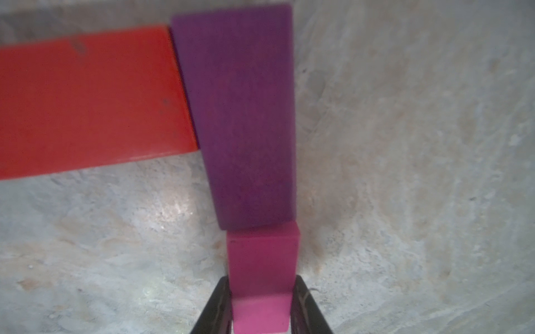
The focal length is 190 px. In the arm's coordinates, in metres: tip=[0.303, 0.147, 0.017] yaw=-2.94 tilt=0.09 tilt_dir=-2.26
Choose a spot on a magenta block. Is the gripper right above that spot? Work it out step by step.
Magenta block: at (262, 260)
Going straight down, the gripper lands at: (261, 282)
Error right in the image ≈ -0.001 m
Error up in the image ≈ 0.026 m
Image right, in the arm's axes = (cos(yaw), sin(yaw)) = (cos(-2.94), sin(-2.94)) = (-0.980, -0.200)
Image up, in the arm's axes = (-sin(yaw), cos(yaw)) = (0.200, -0.980)
Move = error right · image right + error up · image up = -0.001 · (-0.980, -0.200) + 0.026 · (0.200, -0.980) = (0.006, -0.025) m
Target = tip + move = (0.303, 0.147) + (0.006, -0.025) = (0.309, 0.122) m
Distance to move = √(0.006² + (-0.025)²) = 0.026 m
Lined up (within 0.02 m)? 0.026 ≥ 0.02, so no
